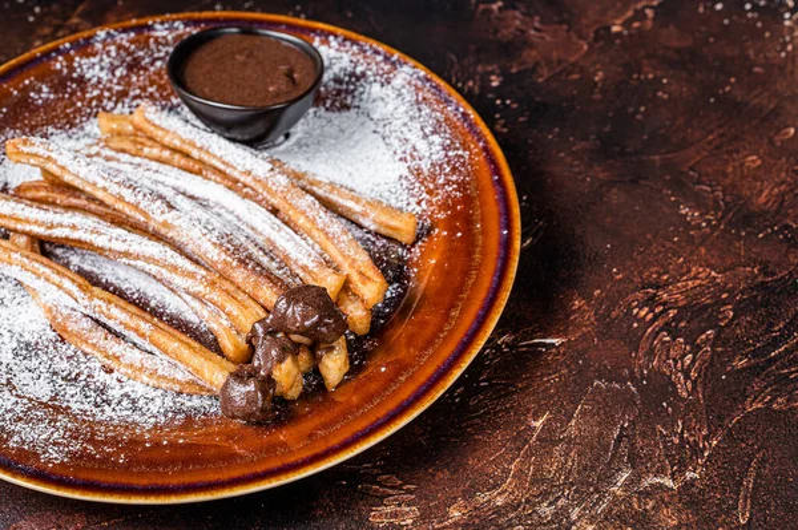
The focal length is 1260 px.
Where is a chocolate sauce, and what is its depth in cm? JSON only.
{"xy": [248, 71], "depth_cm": 57.2}
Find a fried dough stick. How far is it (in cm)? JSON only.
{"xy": [310, 185], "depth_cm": 54.0}
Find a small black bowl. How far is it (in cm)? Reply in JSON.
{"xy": [237, 114], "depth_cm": 55.2}
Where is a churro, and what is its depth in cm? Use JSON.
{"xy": [154, 213], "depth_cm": 51.0}
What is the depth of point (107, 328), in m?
0.50
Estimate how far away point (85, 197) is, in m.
0.53
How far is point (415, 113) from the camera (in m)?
0.59
